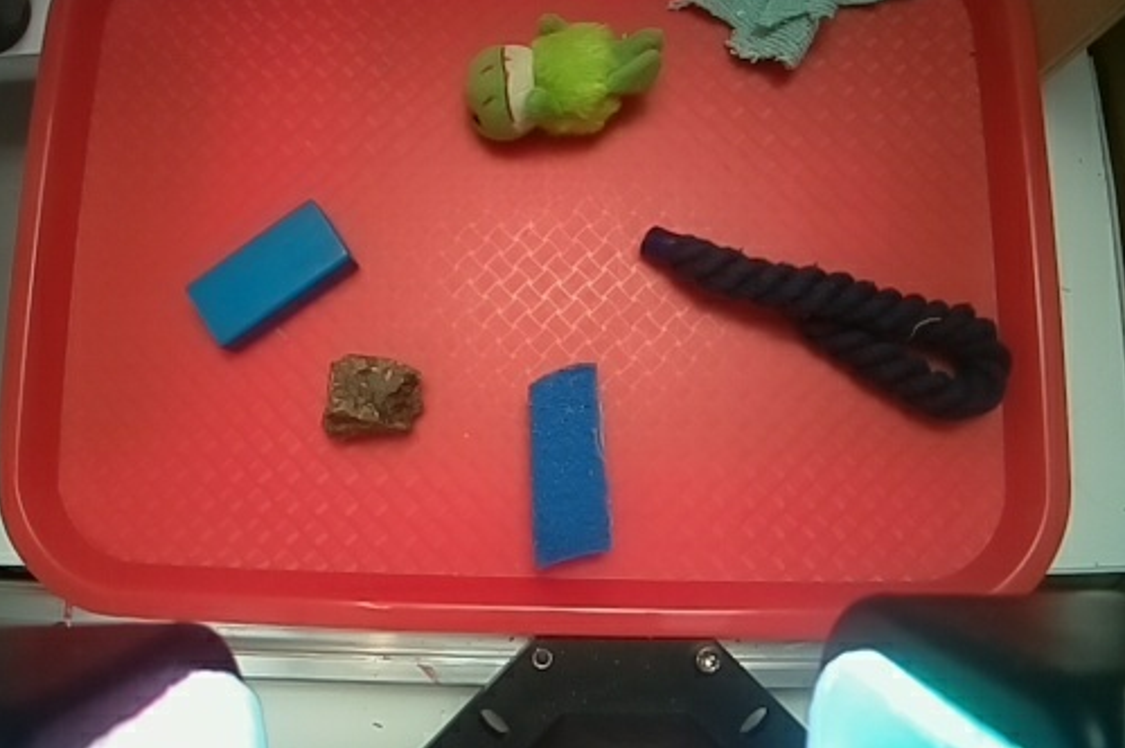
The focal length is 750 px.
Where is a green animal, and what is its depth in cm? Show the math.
Location: (562, 84)
Edge pixels: (468, 82), (659, 67)
Apparent size = sqrt((659 - 468)^2 + (82 - 67)^2) = 192 px
True size ≈ 7.8 cm
Distance from the camera = focal length * true size / apparent size = 750 * 7.8 / 192 = 30.5 cm
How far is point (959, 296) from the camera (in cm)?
31.2
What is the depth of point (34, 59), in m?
0.331
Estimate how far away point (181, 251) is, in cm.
31.9
